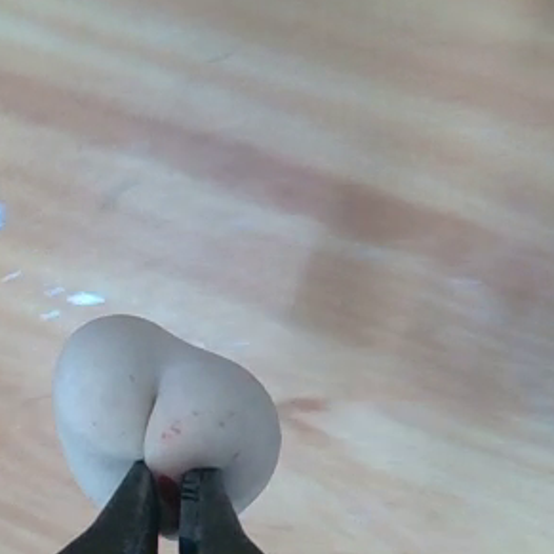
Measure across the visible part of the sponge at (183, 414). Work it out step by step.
Real span ≈ 4.2 cm
Edge pixels: (54, 407), (279, 420)
Span in the image = √((279 - 54)² + (420 - 407)²) = 225 px
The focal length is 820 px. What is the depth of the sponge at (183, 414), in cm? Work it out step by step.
Depth = focal length · real span / span in the image = 820 · 4.2 / 225 = 15.3 cm
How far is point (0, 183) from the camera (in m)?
0.260
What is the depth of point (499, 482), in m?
0.242
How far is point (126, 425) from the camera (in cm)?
14.6
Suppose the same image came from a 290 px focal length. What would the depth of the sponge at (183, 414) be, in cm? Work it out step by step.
Depth = focal length · real span / span in the image = 290 · 4.2 / 225 = 5.4 cm
